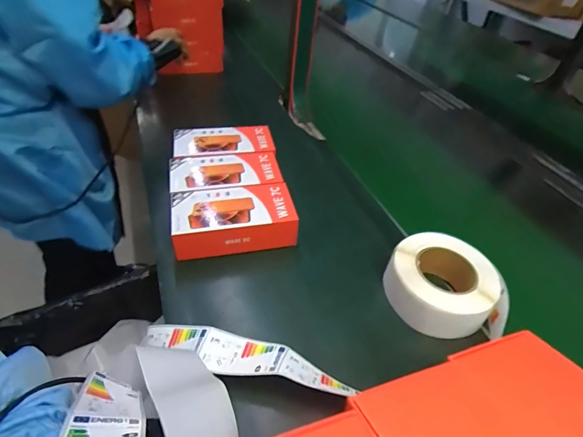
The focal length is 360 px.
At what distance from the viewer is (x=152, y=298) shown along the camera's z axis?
27.44 inches

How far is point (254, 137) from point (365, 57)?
105.8 cm

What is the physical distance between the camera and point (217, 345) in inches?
16.75

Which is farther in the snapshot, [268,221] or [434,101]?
[434,101]

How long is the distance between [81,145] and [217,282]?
41.9 centimetres

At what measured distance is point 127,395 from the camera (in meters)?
0.350

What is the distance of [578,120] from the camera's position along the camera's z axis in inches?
71.83

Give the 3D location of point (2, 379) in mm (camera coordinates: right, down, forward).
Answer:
(-213, 119, 269)

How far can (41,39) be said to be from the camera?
1.763 ft

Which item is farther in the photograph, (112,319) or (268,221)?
(112,319)

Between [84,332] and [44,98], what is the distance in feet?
1.381

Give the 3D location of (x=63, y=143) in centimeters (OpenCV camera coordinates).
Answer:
(-43.5, -14.3, 69.6)

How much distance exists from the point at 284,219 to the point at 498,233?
136.3 centimetres

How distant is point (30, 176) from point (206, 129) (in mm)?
339

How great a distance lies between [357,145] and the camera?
5.129 feet

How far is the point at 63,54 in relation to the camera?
561 mm

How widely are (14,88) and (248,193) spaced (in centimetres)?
43.3

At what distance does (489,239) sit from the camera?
5.166ft

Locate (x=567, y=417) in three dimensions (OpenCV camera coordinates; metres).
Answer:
(0.178, 0.129, 0.235)

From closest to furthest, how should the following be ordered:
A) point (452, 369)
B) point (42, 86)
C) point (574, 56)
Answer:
point (452, 369) → point (42, 86) → point (574, 56)

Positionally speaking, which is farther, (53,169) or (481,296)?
(53,169)

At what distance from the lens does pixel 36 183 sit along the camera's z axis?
692 millimetres

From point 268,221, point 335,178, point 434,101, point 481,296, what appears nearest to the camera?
point 481,296
